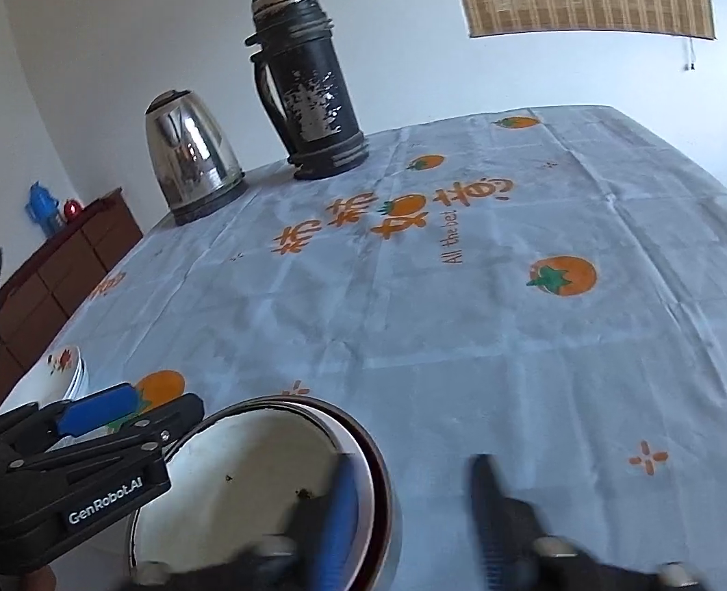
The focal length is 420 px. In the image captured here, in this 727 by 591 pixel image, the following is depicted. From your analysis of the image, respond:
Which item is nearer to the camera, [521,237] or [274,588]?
[274,588]

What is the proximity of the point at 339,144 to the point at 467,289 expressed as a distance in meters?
0.416

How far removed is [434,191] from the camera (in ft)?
1.596

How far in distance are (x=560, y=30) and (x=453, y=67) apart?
0.514 meters

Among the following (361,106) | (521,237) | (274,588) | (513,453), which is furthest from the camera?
(361,106)

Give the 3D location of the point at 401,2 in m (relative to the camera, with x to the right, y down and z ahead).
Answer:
(0.119, -1.282, 1.496)

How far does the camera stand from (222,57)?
1.764 meters

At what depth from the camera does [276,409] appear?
17.3 centimetres

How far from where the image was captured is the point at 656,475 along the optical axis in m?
0.153

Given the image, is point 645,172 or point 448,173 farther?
point 448,173

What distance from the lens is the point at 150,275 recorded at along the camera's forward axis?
22.88 inches

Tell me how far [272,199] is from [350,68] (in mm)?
1380

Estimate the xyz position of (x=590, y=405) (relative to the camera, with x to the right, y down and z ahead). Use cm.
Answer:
(12.3, 5.7, 20.0)

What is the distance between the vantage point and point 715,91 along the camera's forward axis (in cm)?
128.9

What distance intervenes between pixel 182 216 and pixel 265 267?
39.1 centimetres

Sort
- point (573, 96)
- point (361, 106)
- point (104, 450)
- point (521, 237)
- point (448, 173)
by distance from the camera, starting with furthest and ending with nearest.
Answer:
1. point (361, 106)
2. point (573, 96)
3. point (448, 173)
4. point (521, 237)
5. point (104, 450)

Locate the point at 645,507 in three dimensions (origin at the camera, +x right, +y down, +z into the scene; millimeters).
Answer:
(129, 94, 142)

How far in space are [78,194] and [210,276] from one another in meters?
2.714

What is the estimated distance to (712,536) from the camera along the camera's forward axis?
116mm

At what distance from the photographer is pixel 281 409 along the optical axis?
0.563ft

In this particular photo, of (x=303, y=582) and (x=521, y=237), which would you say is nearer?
(x=303, y=582)

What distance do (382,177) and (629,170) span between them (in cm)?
33.2

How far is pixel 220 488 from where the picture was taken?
0.558 feet
